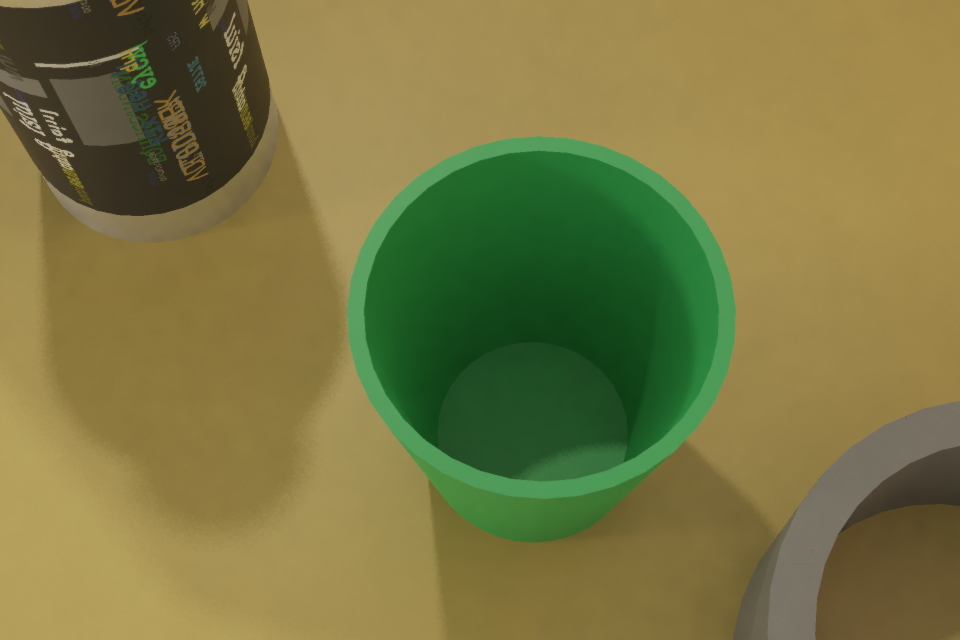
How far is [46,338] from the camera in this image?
357mm

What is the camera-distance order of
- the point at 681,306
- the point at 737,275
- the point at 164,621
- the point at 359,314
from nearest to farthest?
the point at 359,314
the point at 681,306
the point at 164,621
the point at 737,275

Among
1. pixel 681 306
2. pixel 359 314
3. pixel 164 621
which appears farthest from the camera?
pixel 164 621

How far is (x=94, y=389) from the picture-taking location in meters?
0.352

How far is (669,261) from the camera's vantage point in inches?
11.55

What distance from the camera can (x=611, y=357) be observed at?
340mm

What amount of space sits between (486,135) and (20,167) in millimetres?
112

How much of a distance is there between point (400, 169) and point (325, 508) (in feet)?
0.276

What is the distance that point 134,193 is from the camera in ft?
1.116

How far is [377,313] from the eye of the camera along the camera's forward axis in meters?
0.285

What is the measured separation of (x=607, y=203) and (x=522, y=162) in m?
0.019

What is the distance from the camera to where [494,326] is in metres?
0.341

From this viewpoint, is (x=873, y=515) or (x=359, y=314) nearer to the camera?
(x=359, y=314)

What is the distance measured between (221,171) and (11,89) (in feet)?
0.185

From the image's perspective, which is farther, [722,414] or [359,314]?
[722,414]

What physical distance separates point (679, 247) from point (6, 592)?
6.45 inches

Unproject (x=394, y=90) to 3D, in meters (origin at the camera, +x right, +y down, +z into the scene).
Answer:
(-0.021, -0.056, 0.379)

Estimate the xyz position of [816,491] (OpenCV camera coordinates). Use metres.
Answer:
(0.063, 0.032, 0.292)

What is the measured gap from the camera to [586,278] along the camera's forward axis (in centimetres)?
32.1

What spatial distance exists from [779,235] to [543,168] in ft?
0.309

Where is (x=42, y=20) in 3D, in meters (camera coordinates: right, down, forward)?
(-0.077, -0.053, 0.274)

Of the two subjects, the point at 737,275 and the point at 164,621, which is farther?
the point at 737,275

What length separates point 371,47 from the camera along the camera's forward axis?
1.257 ft
